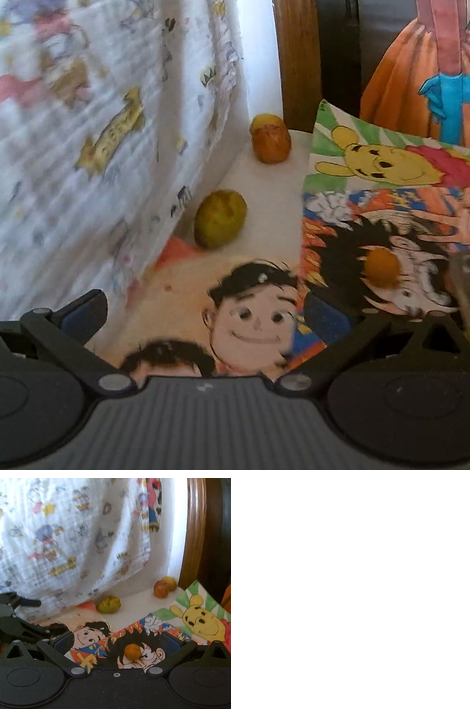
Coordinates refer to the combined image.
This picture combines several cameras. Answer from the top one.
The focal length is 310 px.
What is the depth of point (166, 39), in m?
0.256
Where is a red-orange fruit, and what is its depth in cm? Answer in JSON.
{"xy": [270, 143], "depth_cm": 45.7}
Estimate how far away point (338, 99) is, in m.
0.691
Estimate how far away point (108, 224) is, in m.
0.183
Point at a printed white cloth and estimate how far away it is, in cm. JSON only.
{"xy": [37, 95], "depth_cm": 12.0}
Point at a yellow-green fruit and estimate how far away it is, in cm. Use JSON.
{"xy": [220, 218], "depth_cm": 31.0}
